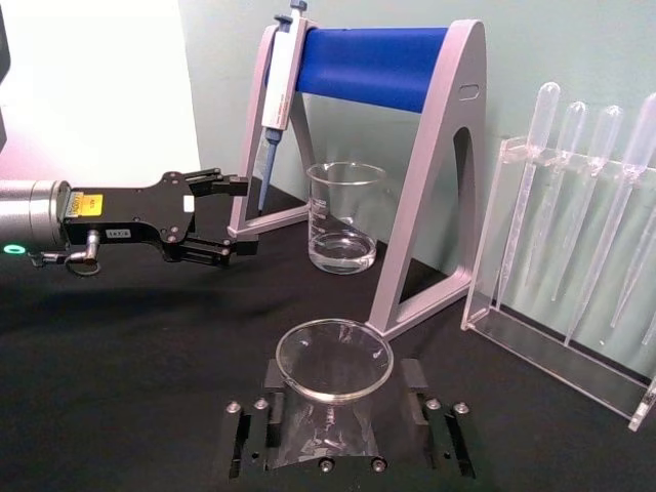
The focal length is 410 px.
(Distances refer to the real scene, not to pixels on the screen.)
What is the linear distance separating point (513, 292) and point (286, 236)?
305 millimetres

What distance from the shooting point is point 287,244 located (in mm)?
559

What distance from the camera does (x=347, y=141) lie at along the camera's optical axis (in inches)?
22.99

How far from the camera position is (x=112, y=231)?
319 millimetres

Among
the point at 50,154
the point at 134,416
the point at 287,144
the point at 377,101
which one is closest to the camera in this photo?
the point at 134,416

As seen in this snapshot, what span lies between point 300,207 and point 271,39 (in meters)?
0.257

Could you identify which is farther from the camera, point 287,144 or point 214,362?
point 287,144

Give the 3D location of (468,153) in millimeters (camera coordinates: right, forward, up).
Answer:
(131, 367, 85)

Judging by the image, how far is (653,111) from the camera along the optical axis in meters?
0.251

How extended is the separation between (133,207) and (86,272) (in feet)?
0.233

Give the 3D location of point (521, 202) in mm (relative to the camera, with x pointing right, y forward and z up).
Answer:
(170, 349, 38)

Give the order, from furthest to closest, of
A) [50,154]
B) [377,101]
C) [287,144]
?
[50,154] → [287,144] → [377,101]

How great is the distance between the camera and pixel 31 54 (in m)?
0.786

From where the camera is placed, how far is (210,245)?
32.4cm

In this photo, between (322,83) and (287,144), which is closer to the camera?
(322,83)

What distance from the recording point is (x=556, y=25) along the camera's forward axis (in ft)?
1.102

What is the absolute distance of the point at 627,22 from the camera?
0.299 meters

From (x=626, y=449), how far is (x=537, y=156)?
0.224m

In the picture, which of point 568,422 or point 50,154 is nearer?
point 568,422

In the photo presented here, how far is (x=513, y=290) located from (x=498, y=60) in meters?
0.233

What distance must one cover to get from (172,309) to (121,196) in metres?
0.138

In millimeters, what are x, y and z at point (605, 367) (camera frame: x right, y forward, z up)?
(247, 353, -107)

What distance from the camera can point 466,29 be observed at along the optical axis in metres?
0.303
